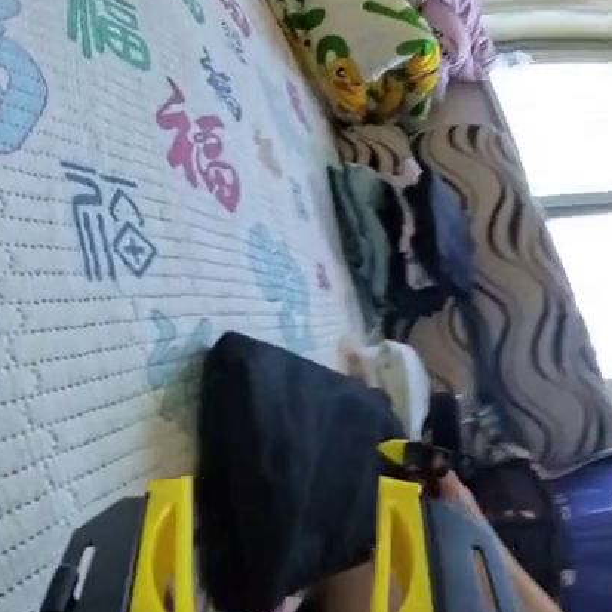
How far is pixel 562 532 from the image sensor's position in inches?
29.40

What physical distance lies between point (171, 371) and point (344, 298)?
56.4cm

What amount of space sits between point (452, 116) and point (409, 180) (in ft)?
2.149

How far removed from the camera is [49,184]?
20.8 centimetres

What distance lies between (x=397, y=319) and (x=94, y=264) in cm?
106.0

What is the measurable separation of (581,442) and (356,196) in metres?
0.930

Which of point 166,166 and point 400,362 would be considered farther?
point 400,362

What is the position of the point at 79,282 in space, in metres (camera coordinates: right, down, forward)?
(-0.120, -0.020, 0.210)

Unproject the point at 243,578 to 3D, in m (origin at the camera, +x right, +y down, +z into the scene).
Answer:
(-0.041, 0.175, 0.228)

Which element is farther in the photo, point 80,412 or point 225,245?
point 225,245

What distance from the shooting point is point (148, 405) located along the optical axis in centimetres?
23.4

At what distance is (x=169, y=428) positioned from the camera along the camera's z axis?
0.244 meters

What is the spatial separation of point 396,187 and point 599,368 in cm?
82.5

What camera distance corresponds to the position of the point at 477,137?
133.2 cm

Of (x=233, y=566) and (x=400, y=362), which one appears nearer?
(x=233, y=566)

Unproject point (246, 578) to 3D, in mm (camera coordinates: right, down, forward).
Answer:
(-38, 173, 226)

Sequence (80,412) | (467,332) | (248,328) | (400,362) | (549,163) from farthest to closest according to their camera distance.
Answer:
1. (549,163)
2. (467,332)
3. (400,362)
4. (248,328)
5. (80,412)

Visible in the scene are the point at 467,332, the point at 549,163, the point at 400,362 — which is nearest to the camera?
the point at 400,362

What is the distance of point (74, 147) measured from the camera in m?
0.234

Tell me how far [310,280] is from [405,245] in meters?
0.436

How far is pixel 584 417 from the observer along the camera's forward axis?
1065mm

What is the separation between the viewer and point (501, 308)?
1.188 m

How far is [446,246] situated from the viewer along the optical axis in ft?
3.090
